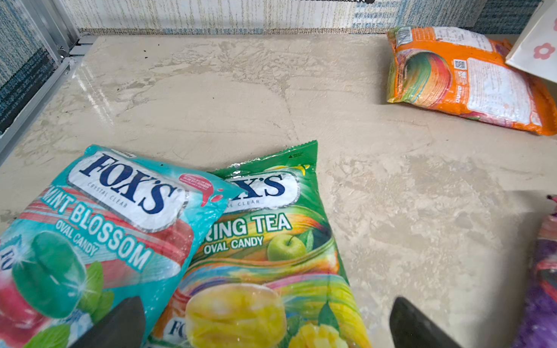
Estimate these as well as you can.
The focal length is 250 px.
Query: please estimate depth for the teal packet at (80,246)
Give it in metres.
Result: 0.133 m
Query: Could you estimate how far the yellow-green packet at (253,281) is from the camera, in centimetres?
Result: 14.1 cm
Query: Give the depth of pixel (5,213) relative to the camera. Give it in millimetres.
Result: 182 mm
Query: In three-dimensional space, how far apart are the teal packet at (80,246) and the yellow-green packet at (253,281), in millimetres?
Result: 96 mm
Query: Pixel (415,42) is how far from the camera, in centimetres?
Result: 28.3 cm
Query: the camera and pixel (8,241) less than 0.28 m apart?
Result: Yes
